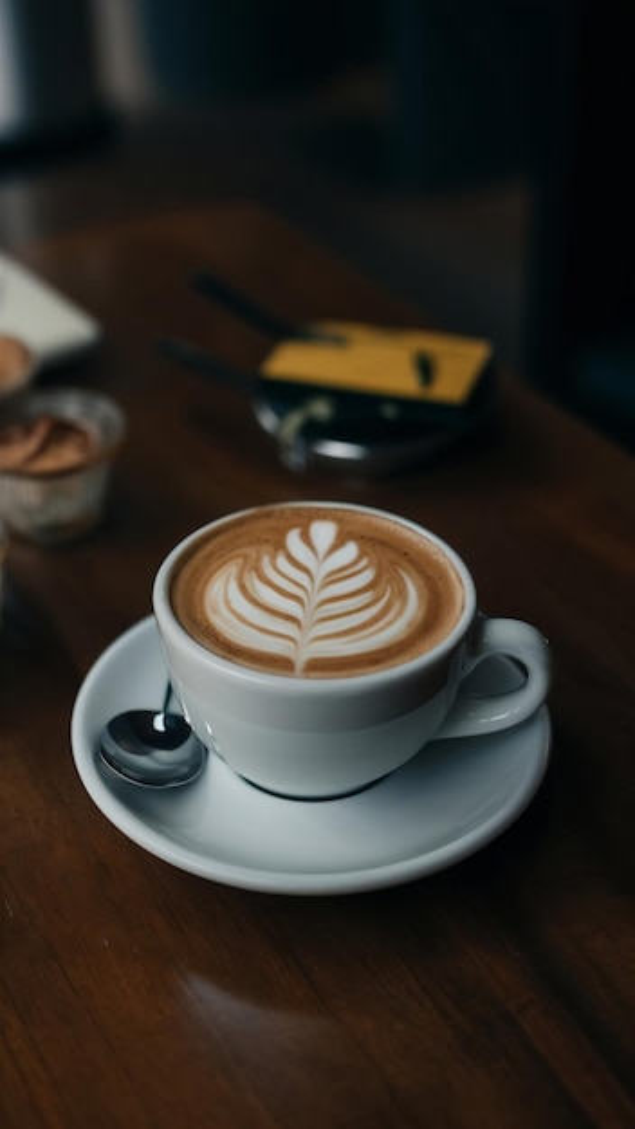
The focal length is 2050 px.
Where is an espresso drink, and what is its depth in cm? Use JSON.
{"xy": [316, 592], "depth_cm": 65.3}
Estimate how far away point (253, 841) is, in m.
0.632
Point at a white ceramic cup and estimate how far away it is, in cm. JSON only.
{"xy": [345, 707], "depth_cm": 60.8}
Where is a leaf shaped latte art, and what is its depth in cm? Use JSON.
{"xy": [312, 599], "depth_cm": 65.0}
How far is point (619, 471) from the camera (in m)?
0.863
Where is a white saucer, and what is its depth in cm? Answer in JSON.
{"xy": [298, 828], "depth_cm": 63.7}
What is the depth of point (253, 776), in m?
0.642
